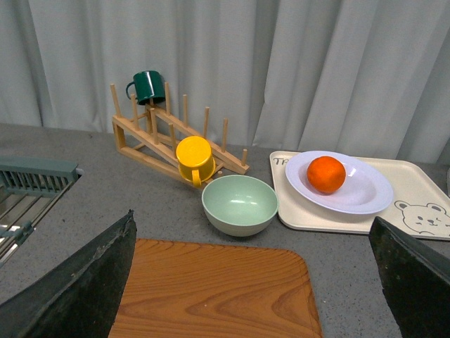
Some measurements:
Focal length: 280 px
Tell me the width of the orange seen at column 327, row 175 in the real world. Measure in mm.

I'd say 79 mm.

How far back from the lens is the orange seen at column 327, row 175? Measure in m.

Somewhere near 0.567 m.

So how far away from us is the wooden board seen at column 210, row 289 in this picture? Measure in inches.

The camera is 15.5 in from the wooden board seen at column 210, row 289.

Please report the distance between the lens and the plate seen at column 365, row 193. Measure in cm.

I'd say 61.9 cm.

